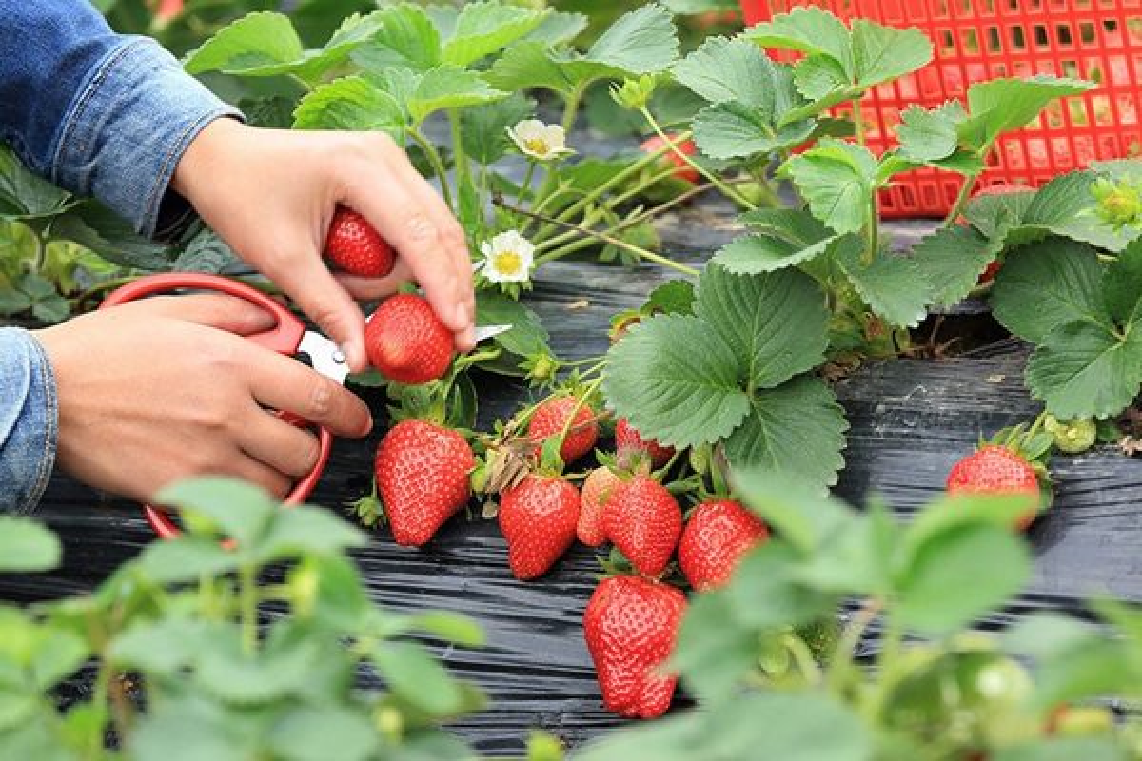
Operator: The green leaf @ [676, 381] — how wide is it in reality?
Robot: Around 0.053 m across.
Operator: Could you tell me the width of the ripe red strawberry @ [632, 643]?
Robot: Roughly 0.031 m.
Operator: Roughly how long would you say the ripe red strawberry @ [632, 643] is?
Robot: My estimate is 0.048 m.
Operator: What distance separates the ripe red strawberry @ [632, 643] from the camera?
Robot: 0.905 m, roughly.
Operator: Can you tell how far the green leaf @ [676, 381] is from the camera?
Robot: About 0.944 m.
